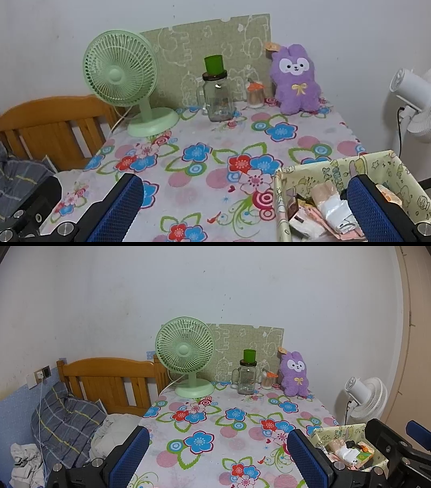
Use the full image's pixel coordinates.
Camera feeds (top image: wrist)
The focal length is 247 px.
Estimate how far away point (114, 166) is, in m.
0.555
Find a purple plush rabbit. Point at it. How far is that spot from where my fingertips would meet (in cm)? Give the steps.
Where the fingertips would meet: pixel (247, 173), depth ≈ 12.9 cm
Purple plush rabbit: pixel (296, 80), depth ≈ 69.6 cm
Ahead = object depth - fingertip depth = 69.6 - 12.9 = 56.7 cm
Right of the fingertips ≈ 14.7 cm
Down from the fingertips ≈ -11.0 cm
Total distance = √(ahead² + right² + down²) = √(56.7² + 14.7² + (-11.0)²) = 59.6 cm
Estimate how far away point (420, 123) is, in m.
0.677
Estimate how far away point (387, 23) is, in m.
0.744
